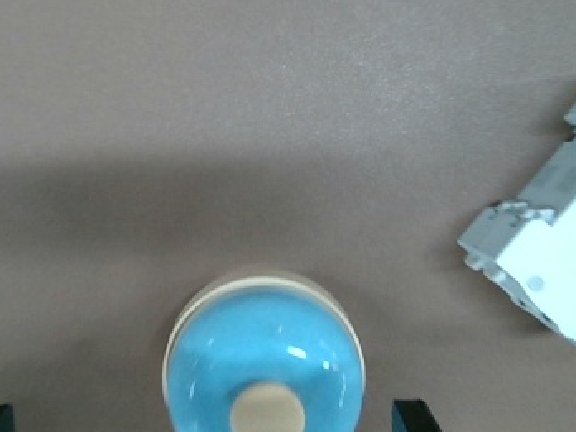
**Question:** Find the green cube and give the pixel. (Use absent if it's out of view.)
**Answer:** absent

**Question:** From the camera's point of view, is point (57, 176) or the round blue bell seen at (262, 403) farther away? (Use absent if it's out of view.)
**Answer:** Point (57, 176).

